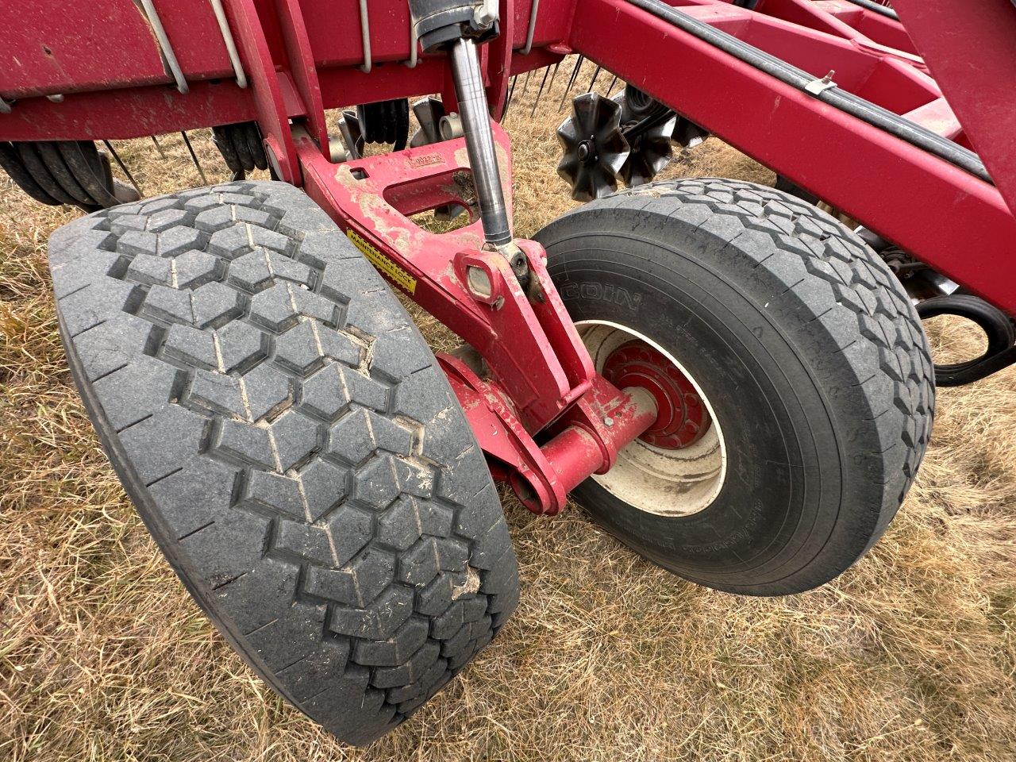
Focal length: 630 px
**Question:** width check, the chrome hydraulic rod at column 479, row 141 vs 4.2 cm: is it wider
True or false?
**Answer:** true

**Question:** Range to the large black tire at column 286, row 443 in centimeters? Round it. Reply in plain English.
**Answer:** Around 108 cm.

**Question:** In this picture, how far from the camera is the tire sidewall at column 742, row 402 in centimeters? Round it. Reply in plain English.
**Answer:** Depth: 151 cm.

**Question:** Estimate the camera's range to the chrome hydraulic rod at column 479, row 141. In centimeters, please. Round it. Reply in plain English.
**Answer:** Looks like 138 cm.

**Question:** The length of the tire sidewall at column 742, row 402 is what in centimeters? Round it. Reply in plain English.
**Answer:** Around 104 cm, longest side.

